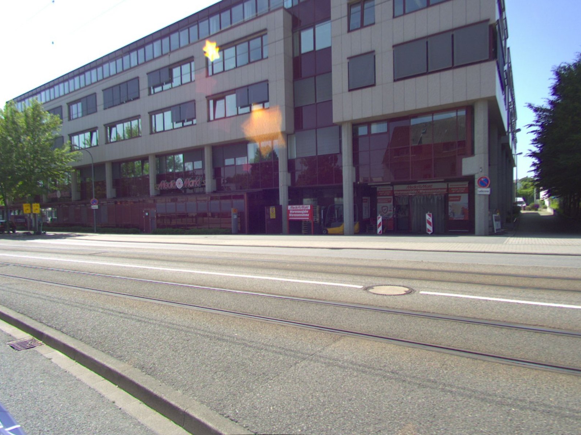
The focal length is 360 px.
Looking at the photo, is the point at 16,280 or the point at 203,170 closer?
the point at 16,280

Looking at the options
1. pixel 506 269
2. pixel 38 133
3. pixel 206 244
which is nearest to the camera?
pixel 506 269

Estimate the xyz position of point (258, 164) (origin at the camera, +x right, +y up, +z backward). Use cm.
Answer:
(-252, 399, -2795)

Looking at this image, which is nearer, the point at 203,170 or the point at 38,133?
the point at 203,170

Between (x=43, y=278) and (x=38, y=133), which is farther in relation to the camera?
(x=38, y=133)

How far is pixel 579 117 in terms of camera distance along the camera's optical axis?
56.1ft

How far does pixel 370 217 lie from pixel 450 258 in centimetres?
1864

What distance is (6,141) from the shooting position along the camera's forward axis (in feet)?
103

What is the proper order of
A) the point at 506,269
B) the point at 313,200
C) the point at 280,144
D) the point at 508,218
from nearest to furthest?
the point at 506,269 < the point at 280,144 < the point at 313,200 < the point at 508,218

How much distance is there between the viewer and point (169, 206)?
100 feet

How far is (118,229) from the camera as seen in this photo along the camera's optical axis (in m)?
34.6

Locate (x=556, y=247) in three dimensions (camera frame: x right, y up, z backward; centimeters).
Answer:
(809, -89, -1153)

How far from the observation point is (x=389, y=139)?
74.3ft

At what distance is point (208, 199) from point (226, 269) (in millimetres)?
20534

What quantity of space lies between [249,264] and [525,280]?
5.79 meters

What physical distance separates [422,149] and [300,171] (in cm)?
830

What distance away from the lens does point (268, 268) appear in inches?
331

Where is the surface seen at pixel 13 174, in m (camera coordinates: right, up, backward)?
(-24.88, 3.72, -31.23)

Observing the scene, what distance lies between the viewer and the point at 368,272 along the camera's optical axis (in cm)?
756

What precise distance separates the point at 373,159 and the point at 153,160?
2122 centimetres

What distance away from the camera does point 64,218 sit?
3957 centimetres

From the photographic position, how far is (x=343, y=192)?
89.7 feet

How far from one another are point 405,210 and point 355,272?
87.5ft
